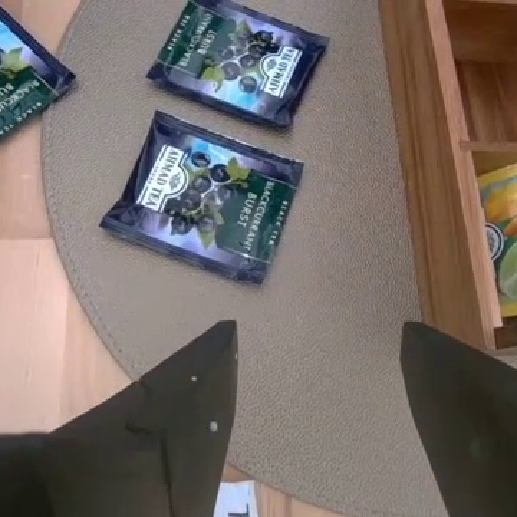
The wooden tray at (408, 173) on the left side of the tool?
A) No
B) Yes
Answer: A) No
What's the distance from my viewpoint to the wooden tray at (408, 173)?
A) 9 inches
B) 5 inches
C) 3 inches
D) 1 inch
Answer: A) 9 inches
In the gripper's camera frame: up or down to point at the wooden tray at (408, 173)?
A) up
B) down
Answer: A) up
